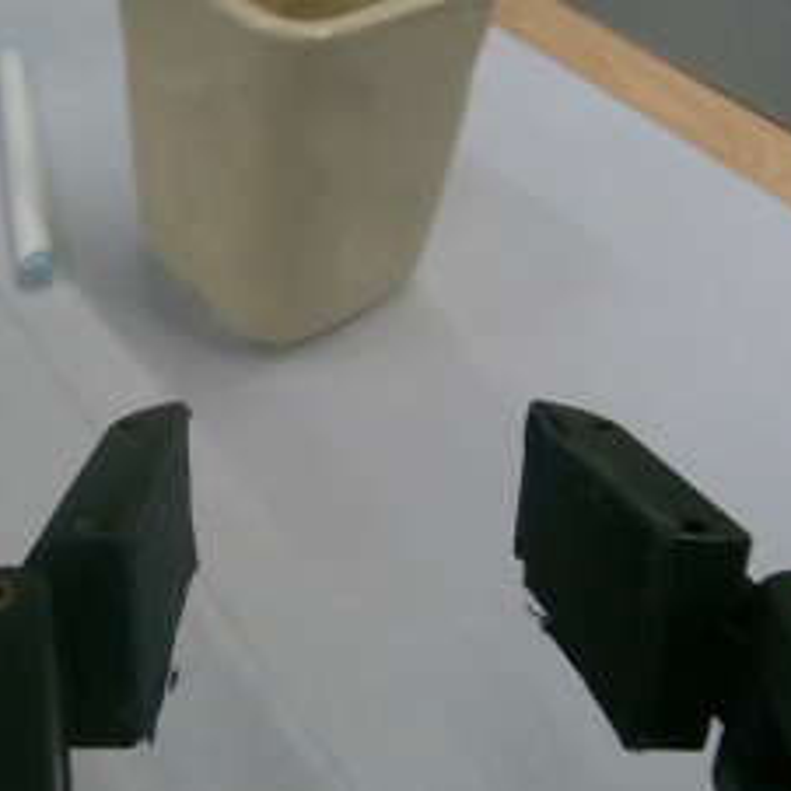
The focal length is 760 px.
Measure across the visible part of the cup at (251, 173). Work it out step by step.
Real size ~ 9.4 cm
Opposite edges: (134, 173), (446, 173)
Size in the image = 446 - 134 = 312 px
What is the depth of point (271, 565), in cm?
20.4
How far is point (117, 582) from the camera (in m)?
0.073
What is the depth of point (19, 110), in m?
0.305
